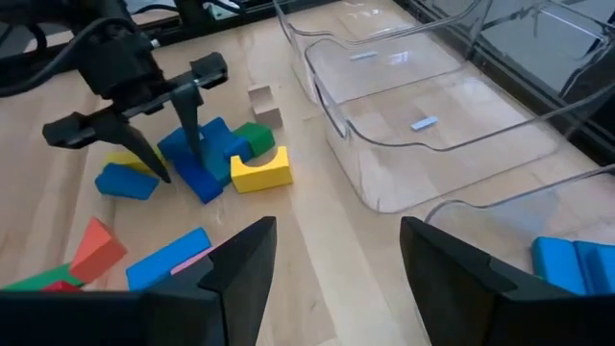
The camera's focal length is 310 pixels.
[INFO] the yellow block at (270, 176) horizontal side vs hand: left
[INFO] jaw tips to the slim blue rectangular block at (148, 270) forward along the gripper's pointing direction (cm): 13.5
[INFO] lateral gap from the jaws to the slim blue rectangular block at (148, 270) (cm): left: 15.7
[INFO] finger-to-green block at (257, 134) gap (cm): 26.8
